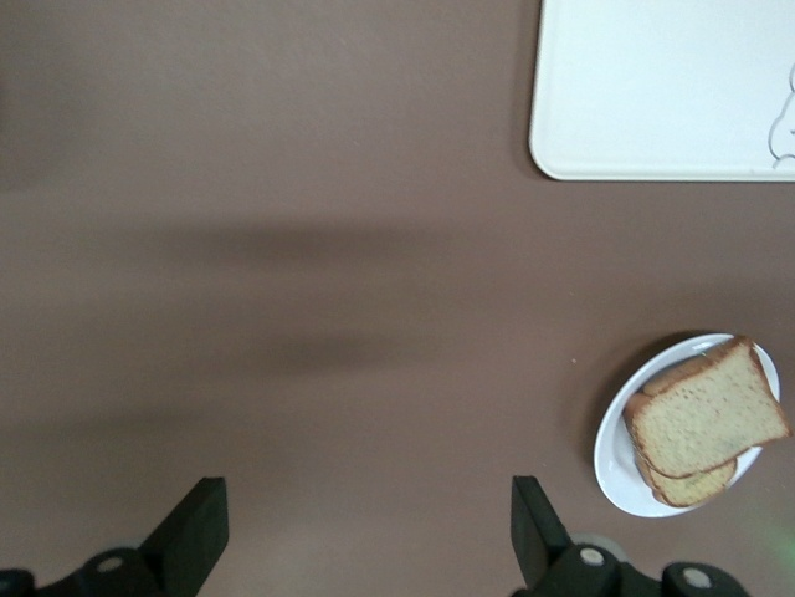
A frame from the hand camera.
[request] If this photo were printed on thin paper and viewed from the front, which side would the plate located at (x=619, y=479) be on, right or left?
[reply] right
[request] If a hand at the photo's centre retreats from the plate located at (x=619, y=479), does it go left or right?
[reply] left
